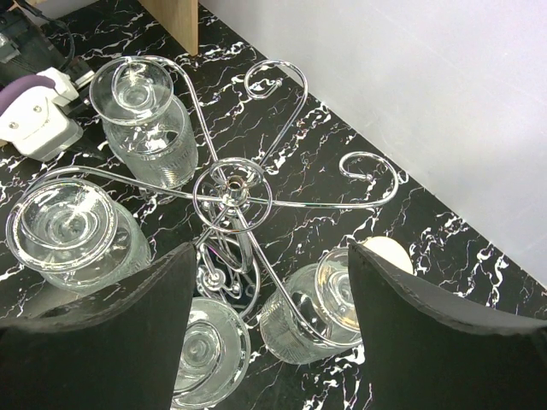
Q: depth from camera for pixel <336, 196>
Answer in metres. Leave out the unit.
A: 0.637
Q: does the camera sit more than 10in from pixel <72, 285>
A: No
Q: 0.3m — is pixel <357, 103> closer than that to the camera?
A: No
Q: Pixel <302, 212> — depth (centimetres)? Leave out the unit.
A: 61.0
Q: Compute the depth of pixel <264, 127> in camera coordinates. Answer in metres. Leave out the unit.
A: 0.665
